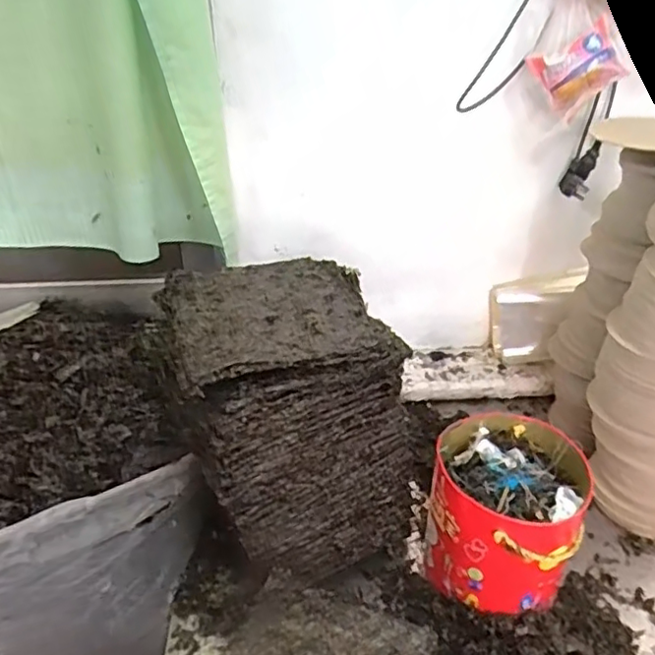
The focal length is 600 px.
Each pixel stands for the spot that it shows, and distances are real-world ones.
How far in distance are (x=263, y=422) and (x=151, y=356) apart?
0.333m

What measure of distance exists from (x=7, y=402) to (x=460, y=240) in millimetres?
720

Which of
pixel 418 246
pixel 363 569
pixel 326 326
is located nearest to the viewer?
pixel 326 326

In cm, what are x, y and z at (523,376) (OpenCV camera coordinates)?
(34.0, 8.4, 104.2)

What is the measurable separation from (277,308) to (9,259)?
0.542 m

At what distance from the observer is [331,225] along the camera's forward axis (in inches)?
38.32

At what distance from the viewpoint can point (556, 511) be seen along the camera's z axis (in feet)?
2.135

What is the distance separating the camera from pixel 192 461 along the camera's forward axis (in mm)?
745

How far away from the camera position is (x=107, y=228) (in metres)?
0.888

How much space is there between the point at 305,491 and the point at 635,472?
17.88 inches

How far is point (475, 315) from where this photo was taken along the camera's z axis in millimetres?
1079

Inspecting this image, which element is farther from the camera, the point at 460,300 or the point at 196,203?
the point at 460,300

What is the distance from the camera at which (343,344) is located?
1.903ft

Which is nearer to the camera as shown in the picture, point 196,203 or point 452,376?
point 196,203

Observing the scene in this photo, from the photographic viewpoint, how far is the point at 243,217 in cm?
88.9

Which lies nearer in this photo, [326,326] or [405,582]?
[326,326]

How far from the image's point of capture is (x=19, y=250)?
90.5 cm

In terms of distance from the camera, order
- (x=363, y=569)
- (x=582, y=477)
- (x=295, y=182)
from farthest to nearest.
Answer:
(x=295, y=182)
(x=363, y=569)
(x=582, y=477)

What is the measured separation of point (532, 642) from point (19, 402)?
0.630 metres

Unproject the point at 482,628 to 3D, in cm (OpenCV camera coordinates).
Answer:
(17.2, 33.4, 66.7)

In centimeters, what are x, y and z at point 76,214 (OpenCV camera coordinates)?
(-37.9, -17.0, 90.5)

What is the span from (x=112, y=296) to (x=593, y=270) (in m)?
0.803

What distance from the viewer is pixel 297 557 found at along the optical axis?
67.2 centimetres
